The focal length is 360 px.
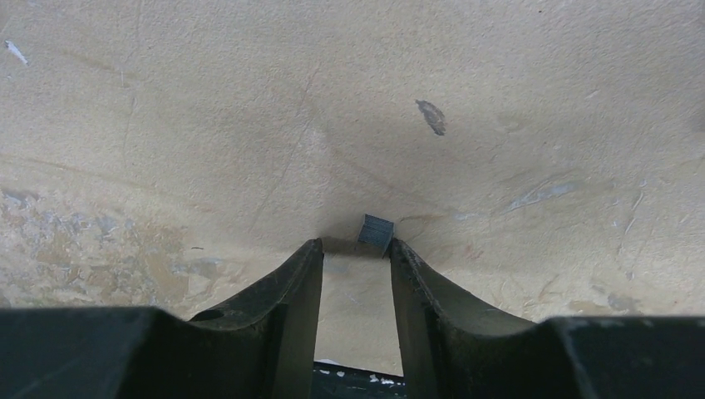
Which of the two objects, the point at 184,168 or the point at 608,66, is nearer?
the point at 608,66

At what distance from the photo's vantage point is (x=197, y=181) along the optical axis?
14.5cm

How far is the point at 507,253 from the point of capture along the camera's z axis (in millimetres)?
147

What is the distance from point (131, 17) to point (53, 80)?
1.66 inches

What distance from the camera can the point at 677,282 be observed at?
0.477ft

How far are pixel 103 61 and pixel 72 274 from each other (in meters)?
0.116

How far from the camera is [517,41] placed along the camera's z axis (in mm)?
108

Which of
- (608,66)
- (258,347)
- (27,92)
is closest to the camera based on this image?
(258,347)

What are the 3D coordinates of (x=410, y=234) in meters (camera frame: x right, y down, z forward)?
(0.021, 0.012, 0.147)

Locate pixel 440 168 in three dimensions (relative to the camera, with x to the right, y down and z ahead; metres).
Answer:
(0.029, -0.013, 0.131)

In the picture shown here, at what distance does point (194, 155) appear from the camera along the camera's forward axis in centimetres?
13.9

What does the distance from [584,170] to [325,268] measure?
0.108 meters

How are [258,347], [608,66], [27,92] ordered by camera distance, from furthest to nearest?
[27,92], [608,66], [258,347]

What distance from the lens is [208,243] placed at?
0.526ft

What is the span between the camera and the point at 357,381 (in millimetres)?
195

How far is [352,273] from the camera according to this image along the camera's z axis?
0.161 meters

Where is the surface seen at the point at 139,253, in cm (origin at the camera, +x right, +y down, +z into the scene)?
(-10.3, 2.3, 16.8)

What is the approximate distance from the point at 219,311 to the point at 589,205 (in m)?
0.130

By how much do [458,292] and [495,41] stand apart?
76 millimetres

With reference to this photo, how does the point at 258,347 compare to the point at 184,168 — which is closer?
the point at 258,347

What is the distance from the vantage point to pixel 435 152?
0.421ft

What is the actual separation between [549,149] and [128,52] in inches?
5.83

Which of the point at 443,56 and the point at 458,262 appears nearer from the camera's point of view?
the point at 443,56
